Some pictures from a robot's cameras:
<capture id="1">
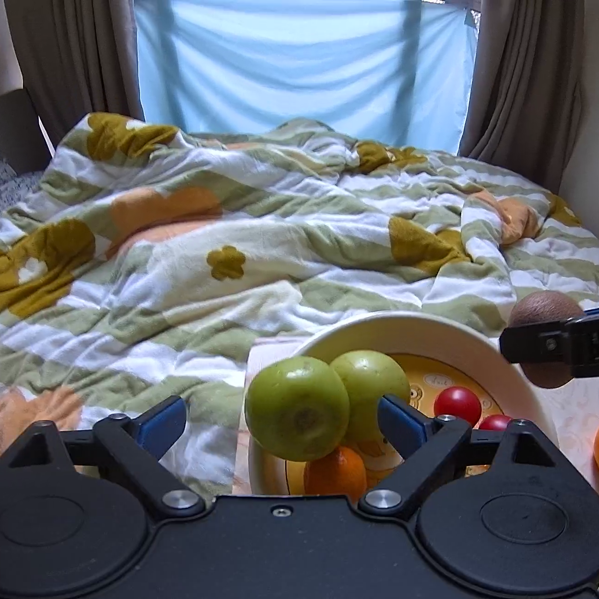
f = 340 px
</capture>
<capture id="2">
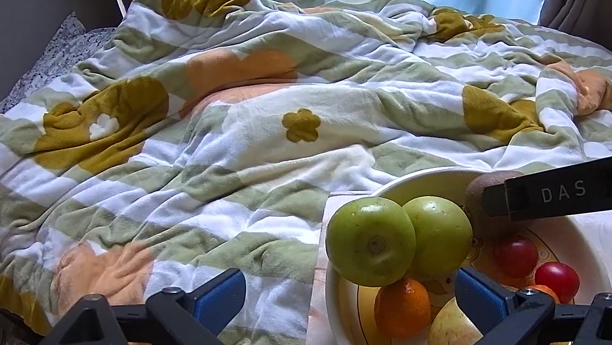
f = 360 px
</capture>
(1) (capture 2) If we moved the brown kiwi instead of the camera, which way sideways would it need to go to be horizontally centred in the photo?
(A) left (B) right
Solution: A
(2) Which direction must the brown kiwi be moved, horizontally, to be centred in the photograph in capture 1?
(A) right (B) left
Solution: B
